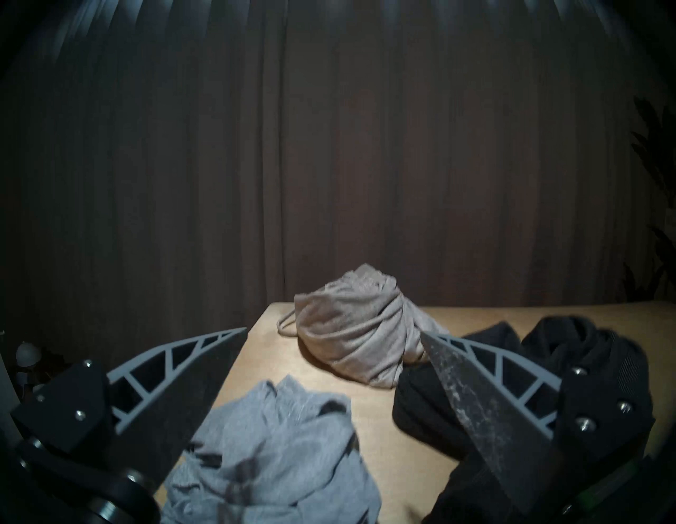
Along the viewing direction, how far away is point (314, 261)?
Options: 108.2 cm | 185.8 cm
108.2 cm
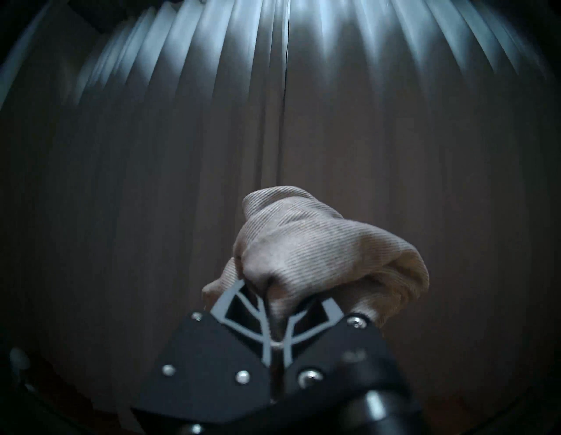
Along the viewing direction, how far away is point (442, 57)?
Options: 123.4 cm | 261.8 cm | 84.8 cm | 179.8 cm
84.8 cm
